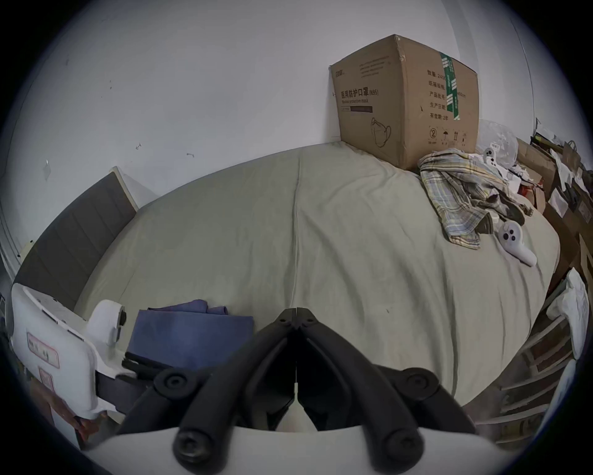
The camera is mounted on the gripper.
Question: Work out which of the point at (343, 194) and the point at (168, 325) is closer to the camera.
a: the point at (343, 194)
b: the point at (168, 325)
Answer: b: the point at (168, 325)

Question: For the point at (250, 254) and the point at (379, 98), which is farther from the camera?
a: the point at (250, 254)
b: the point at (379, 98)
Answer: b: the point at (379, 98)

Question: What is the distance between the camera and the point at (330, 185)?
a: 33.2 centimetres
b: 49.1 centimetres
c: 72.4 centimetres
Answer: b: 49.1 centimetres

Question: how far the point at (250, 254) from the point at (330, 185)
a: 10.0 centimetres
b: 17.5 centimetres
c: 30.8 centimetres
Answer: c: 30.8 centimetres

Question: Given the point at (160, 216) and the point at (316, 90), return the one closer to the camera.
a: the point at (316, 90)
b: the point at (160, 216)
Answer: b: the point at (160, 216)

